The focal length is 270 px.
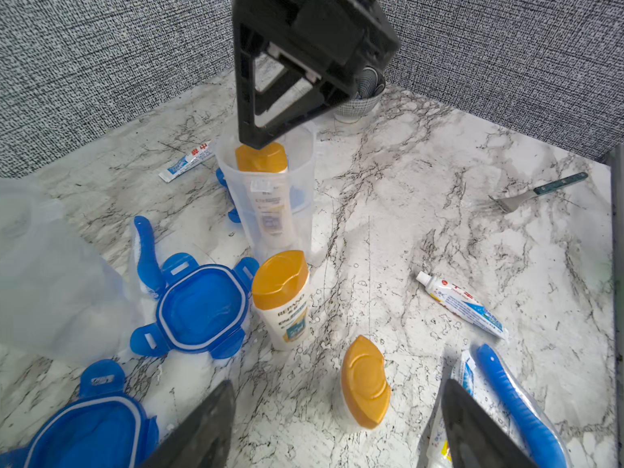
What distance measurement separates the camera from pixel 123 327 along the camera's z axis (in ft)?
0.858

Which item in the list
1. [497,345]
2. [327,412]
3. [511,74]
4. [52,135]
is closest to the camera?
[327,412]

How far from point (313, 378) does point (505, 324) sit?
207 millimetres

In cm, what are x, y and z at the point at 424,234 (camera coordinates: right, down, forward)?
(14.4, 0.0, 33.3)

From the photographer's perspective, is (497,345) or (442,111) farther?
(442,111)

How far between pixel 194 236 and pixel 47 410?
17.8 centimetres

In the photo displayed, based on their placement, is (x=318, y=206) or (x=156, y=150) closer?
(x=318, y=206)

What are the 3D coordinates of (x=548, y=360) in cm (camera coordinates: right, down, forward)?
(23.5, 11.8, 24.9)

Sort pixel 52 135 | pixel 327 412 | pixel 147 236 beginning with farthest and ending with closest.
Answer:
pixel 52 135, pixel 147 236, pixel 327 412

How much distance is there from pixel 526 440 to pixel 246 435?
0.233 m

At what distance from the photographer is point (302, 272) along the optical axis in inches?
7.01

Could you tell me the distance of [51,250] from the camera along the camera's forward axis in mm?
175

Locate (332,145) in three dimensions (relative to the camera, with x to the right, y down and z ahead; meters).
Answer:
(0.034, -0.130, 0.428)

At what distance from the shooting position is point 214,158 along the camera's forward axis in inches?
16.01

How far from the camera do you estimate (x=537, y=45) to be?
17.29 inches

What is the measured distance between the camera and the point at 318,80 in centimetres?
14.4

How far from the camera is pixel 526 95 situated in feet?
1.599

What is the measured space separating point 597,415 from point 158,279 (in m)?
0.431

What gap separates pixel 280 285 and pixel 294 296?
1.8cm

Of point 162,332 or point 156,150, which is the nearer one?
point 162,332

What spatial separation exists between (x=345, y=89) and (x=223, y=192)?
0.881 feet

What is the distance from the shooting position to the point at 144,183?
376 millimetres

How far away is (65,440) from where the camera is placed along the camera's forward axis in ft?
0.714
